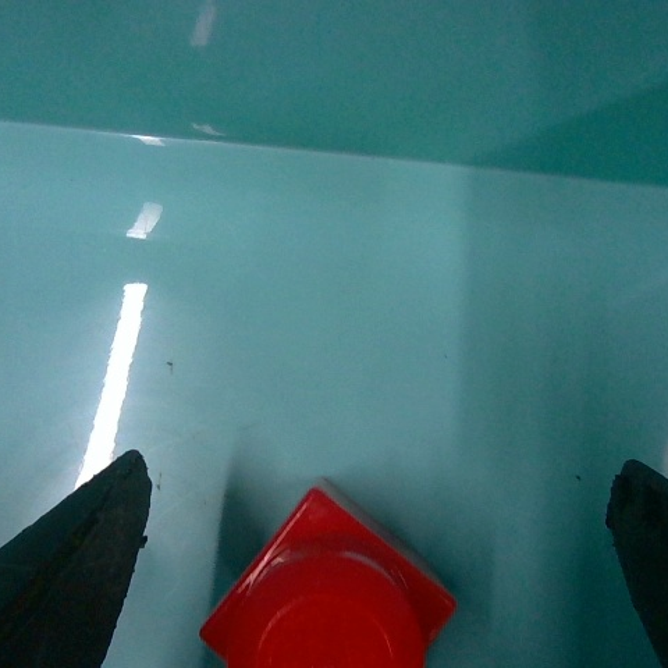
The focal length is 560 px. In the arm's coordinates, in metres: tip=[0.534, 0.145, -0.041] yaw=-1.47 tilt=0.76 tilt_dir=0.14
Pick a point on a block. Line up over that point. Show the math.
Block: pixel (330, 603)
Where the gripper would land: (368, 476)
Error right in the image ≈ -0.007 m
Error up in the image ≈ -0.016 m
Image right, in the arm's axes = (cos(yaw), sin(yaw)) = (cos(-1.47), sin(-1.47)) = (0.101, -0.995)
Image up, in the arm's axes = (-sin(yaw), cos(yaw)) = (0.995, 0.101)
Move = error right · image right + error up · image up = -0.007 · (0.101, -0.995) + (-0.016) · (0.995, 0.101) = (-0.017, 0.005) m
Target = tip + move = (0.534, 0.145) + (-0.017, 0.005) = (0.517, 0.150) m
Length of the move = √((-0.017)² + 0.005²) = 0.018 m
Lined up before the move (within 0.02 m)? 0.018 < 0.02, so yes
